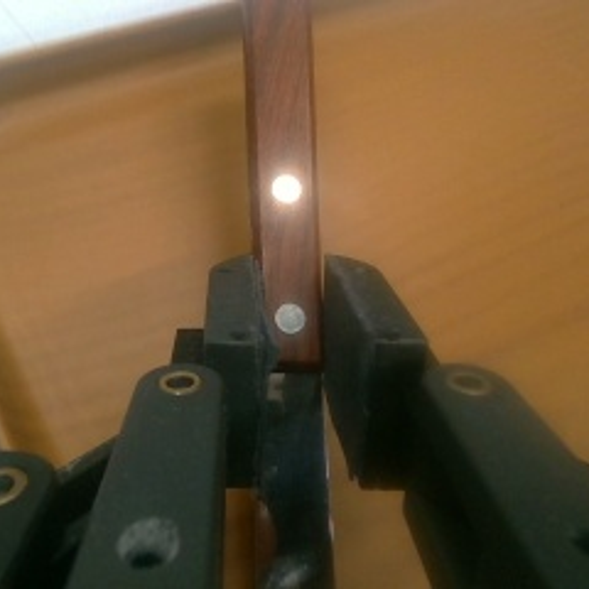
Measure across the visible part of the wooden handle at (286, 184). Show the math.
Real size ≈ 1.2 cm
Edges: (252, 186), (315, 183)
Size in pixels = √((315 − 252)² + (186 − 183)²) = 63 px
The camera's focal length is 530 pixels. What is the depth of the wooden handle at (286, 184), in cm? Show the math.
Depth = focal length × real size ÷ size in pixels = 530 × 1.2 ÷ 63 = 10.1 cm
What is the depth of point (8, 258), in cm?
12.5
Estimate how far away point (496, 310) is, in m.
0.148
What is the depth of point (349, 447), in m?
0.085
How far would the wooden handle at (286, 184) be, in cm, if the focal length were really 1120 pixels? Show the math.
Depth = focal length × real size ÷ size in pixels = 1120 × 1.2 ÷ 63 = 21.3 cm
